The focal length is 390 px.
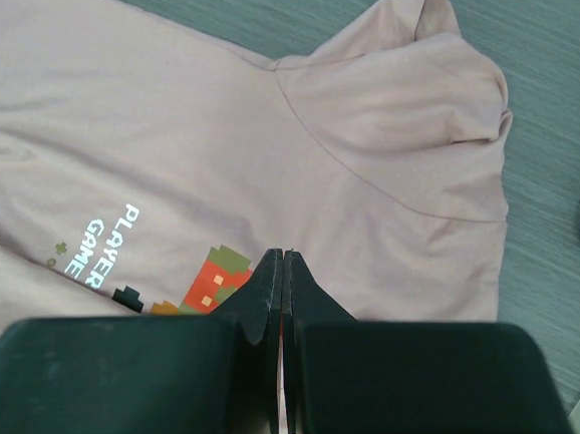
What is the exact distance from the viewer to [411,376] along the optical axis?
0.03m

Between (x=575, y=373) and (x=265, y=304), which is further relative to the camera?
(x=575, y=373)

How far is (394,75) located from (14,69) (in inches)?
12.91

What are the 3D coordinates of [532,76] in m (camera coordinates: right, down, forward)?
(0.195, -0.113, 0.310)

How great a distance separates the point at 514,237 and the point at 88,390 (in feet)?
1.13

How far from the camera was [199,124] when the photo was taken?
0.33 meters

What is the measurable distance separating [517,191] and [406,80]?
4.96 inches

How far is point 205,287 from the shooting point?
0.33 m

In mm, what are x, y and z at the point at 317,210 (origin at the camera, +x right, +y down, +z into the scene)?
(23, -5, 322)

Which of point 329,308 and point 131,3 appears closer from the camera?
point 329,308

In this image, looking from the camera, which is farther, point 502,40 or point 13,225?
point 13,225

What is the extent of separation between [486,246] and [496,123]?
3.71 inches

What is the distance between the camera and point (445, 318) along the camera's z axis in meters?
0.31

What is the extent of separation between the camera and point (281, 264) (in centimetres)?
12.5

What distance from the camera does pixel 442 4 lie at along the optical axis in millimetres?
294

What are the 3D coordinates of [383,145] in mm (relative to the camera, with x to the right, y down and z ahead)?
(76, -58, 316)

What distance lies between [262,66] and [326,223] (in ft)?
0.46

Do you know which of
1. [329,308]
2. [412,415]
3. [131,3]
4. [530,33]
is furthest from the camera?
[131,3]

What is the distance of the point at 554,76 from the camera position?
12.16 inches

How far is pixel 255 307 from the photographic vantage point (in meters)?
0.09

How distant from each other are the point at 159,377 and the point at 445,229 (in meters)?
0.31

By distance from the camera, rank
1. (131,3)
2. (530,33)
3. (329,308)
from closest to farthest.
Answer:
(329,308), (530,33), (131,3)

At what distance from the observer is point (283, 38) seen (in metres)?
0.33
